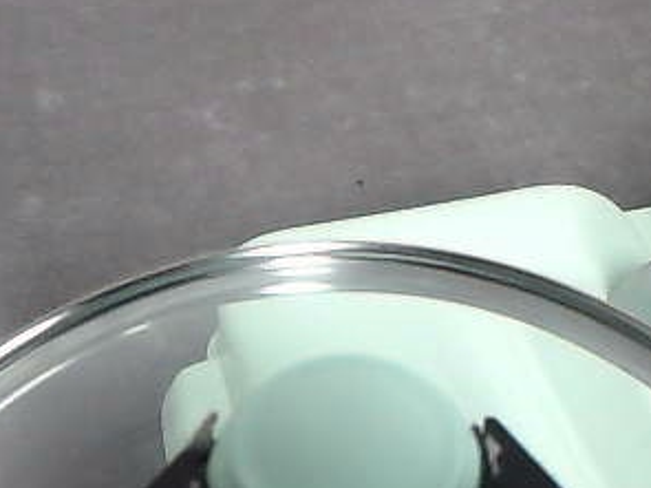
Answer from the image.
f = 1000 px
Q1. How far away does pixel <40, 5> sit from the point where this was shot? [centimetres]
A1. 55.8

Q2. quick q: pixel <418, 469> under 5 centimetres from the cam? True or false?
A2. false

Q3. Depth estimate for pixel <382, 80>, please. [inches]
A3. 21.5

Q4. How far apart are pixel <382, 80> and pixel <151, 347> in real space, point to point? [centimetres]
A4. 39.9

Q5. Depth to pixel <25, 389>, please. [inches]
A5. 6.3

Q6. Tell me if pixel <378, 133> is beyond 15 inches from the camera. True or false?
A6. true

